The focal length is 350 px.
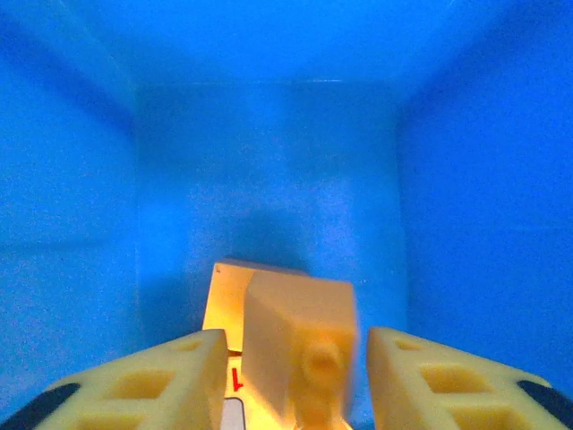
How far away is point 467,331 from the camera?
0.385 ft

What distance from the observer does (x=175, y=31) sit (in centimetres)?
12.0

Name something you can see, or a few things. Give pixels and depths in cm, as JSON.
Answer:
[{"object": "orange-yellow brick", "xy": [300, 354], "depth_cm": 8.2}]

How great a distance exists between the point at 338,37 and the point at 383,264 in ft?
0.330

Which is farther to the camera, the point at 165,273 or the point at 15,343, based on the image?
the point at 165,273

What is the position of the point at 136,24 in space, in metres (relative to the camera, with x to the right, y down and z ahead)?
(-0.051, -0.063, 0.115)

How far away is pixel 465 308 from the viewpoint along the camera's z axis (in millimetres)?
118

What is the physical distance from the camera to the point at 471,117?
0.357ft

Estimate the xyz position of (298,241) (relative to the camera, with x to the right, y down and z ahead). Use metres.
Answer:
(0.004, 0.012, 0.166)

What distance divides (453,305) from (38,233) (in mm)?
135

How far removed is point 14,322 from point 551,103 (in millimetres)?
139

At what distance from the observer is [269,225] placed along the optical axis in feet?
0.544

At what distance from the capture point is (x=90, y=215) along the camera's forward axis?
0.408 feet

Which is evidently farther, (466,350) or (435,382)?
(466,350)

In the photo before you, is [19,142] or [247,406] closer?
[19,142]

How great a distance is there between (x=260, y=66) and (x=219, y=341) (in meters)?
0.113

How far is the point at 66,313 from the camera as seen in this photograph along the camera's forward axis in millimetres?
108

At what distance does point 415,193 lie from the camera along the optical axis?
0.151 m
